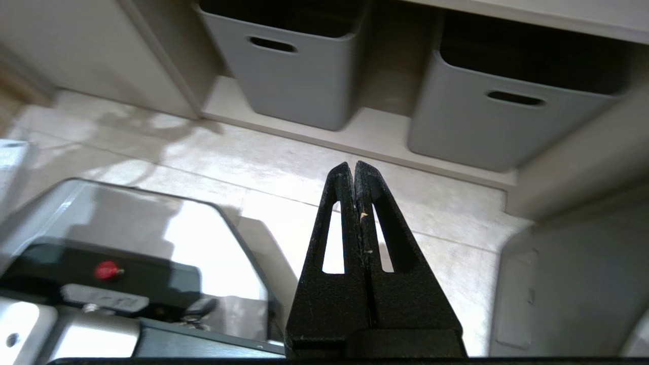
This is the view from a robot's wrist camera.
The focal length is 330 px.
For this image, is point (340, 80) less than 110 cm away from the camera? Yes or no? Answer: Yes.
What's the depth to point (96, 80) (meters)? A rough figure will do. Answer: Approximately 0.75 m.
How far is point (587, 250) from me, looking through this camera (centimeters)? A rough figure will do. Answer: Approximately 43 cm.
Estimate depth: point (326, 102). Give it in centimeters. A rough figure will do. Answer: Approximately 64 cm.
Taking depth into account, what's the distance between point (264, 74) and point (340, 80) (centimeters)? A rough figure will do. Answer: Approximately 15 cm.
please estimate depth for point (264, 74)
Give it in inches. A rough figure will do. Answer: Approximately 24 in.
